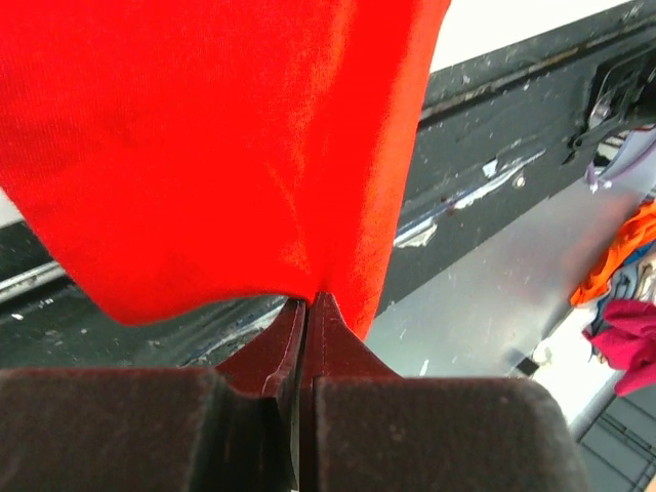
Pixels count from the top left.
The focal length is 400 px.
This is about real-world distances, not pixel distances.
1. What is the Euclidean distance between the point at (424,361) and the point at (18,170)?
About 350 millimeters.
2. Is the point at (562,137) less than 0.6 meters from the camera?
yes
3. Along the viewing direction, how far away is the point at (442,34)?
I'd estimate 179 millimeters.
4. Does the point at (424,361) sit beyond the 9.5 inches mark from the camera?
yes
